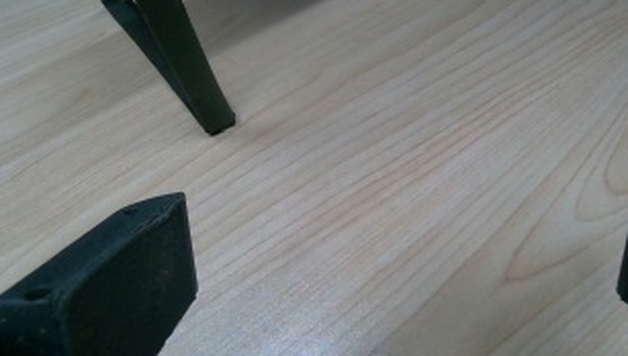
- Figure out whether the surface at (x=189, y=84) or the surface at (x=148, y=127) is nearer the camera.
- the surface at (x=189, y=84)
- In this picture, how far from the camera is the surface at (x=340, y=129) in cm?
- 18.8 cm
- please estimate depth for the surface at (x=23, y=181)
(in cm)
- 21.9 cm
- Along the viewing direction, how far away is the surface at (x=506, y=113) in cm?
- 16.9 cm
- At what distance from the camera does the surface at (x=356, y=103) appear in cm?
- 19.7 cm
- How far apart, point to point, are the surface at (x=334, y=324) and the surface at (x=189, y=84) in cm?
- 11.4 cm
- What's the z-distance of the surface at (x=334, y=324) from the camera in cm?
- 13.1 cm
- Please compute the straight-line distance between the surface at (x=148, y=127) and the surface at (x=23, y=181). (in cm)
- 6.0 cm
